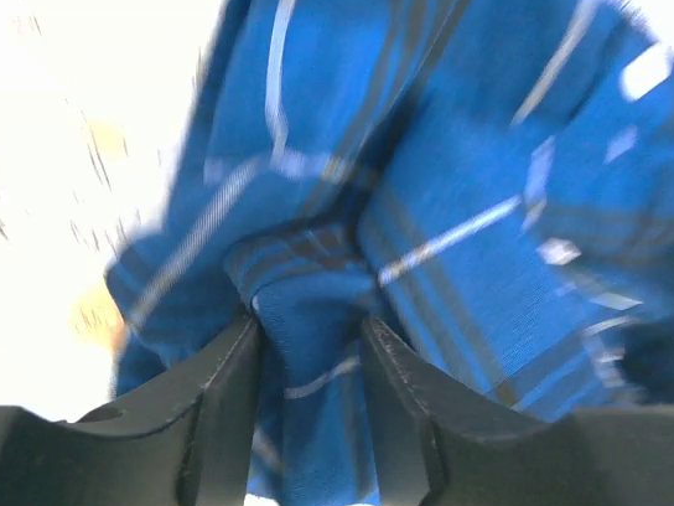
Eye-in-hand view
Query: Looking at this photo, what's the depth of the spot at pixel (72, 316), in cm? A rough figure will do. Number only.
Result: 18
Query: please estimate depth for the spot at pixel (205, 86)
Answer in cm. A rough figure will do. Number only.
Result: 16
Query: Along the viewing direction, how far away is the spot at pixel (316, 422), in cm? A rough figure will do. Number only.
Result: 14
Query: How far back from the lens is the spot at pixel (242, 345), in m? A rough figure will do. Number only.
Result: 0.11
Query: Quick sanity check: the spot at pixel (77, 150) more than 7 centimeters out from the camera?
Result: yes
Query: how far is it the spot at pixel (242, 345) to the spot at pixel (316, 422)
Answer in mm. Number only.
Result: 40
